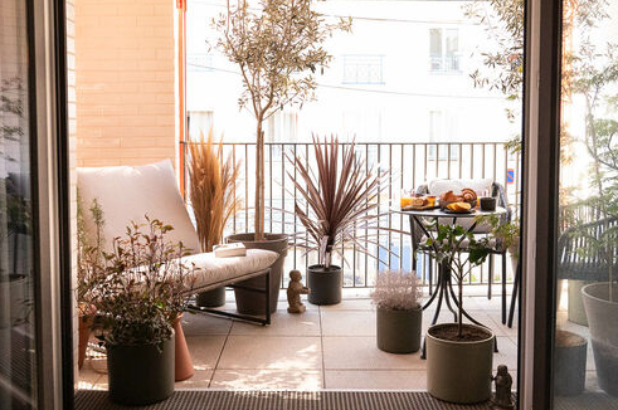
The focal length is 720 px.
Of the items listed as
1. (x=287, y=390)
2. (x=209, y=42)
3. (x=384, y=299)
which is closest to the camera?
(x=287, y=390)

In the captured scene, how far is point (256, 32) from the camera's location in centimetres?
484

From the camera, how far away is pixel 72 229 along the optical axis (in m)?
2.94

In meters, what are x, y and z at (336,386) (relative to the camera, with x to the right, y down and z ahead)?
(0.13, 0.85, 3.45)

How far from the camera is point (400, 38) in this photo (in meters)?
8.94

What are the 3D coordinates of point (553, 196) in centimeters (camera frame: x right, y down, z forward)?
(89, -3, 264)

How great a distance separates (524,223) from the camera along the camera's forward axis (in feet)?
9.38

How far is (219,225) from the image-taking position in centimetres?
519

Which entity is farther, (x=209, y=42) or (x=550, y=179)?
(x=209, y=42)

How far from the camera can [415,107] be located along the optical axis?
9.25 meters

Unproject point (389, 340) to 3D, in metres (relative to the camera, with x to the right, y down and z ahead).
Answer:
(0.44, 0.74, 4.00)

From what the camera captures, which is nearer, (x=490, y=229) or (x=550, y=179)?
(x=550, y=179)

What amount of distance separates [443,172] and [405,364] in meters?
3.51

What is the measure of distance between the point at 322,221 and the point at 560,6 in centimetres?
277

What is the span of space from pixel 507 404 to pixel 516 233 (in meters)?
1.08

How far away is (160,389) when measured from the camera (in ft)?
10.0

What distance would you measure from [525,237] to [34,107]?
1.94 m

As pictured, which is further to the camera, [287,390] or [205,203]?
[205,203]

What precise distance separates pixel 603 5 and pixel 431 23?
21.5 ft

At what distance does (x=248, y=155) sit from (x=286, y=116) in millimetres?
3221

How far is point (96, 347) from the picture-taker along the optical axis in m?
3.79

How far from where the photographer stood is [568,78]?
258 cm

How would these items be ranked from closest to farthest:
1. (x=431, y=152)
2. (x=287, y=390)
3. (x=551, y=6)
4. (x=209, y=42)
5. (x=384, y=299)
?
1. (x=551, y=6)
2. (x=287, y=390)
3. (x=384, y=299)
4. (x=209, y=42)
5. (x=431, y=152)
